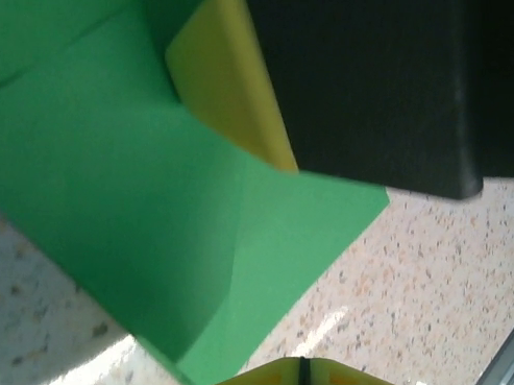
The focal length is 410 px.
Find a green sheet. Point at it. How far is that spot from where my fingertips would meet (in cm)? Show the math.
Where the fingertips would meet: pixel (304, 378), depth ~ 9.3 cm
Green sheet: pixel (196, 242), depth ~ 11.0 cm
Ahead = object depth - fingertip depth = 11.0 - 9.3 = 1.7 cm
Right of the fingertips ~ -2.9 cm
Down from the fingertips ~ -3.1 cm
Straight-line distance = sqrt(ahead**2 + right**2 + down**2) = sqrt(1.7**2 + (-2.9)**2 + (-3.1)**2) = 4.6 cm
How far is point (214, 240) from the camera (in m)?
0.11
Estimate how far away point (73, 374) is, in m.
0.10
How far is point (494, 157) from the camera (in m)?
0.07
